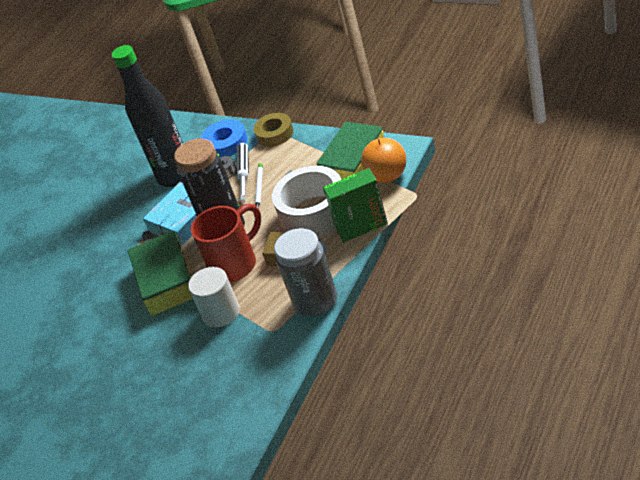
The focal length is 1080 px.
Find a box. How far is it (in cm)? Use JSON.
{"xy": [172, 215], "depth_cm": 155.2}
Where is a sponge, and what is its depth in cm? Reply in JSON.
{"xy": [349, 148], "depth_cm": 157.0}
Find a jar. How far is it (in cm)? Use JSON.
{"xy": [204, 176], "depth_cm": 143.7}
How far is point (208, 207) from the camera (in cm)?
147.3
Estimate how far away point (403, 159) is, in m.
1.507
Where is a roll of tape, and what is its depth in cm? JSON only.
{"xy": [275, 135], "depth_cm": 164.3}
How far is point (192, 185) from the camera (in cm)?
144.7
